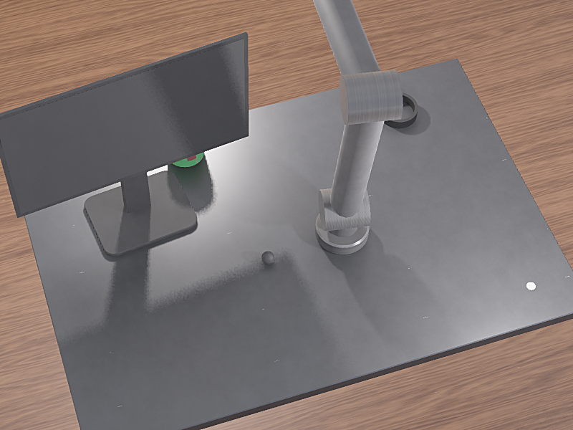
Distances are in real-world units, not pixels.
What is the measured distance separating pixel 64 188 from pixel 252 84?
1.651m

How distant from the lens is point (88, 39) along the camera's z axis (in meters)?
4.255

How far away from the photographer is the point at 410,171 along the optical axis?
286.6 centimetres

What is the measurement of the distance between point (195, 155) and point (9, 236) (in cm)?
117.3

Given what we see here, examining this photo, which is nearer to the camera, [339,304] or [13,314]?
[339,304]

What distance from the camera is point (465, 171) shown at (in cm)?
286.9

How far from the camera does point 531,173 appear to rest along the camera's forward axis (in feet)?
13.021

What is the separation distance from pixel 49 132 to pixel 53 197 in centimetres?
20.6

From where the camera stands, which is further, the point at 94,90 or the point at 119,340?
the point at 119,340

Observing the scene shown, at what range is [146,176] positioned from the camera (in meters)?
2.697

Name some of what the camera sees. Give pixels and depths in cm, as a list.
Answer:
- monitor (128, 142): 256.0 cm

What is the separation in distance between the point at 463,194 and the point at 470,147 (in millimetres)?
139

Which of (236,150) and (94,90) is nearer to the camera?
(94,90)

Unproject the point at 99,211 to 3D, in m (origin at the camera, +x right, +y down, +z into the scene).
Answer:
(-0.417, -0.007, 2.775)

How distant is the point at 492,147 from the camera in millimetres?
2910

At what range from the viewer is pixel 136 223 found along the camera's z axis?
2759 millimetres

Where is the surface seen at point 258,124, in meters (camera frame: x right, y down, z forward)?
(-0.065, -0.214, 2.936)

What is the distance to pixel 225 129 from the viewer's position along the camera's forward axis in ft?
8.763
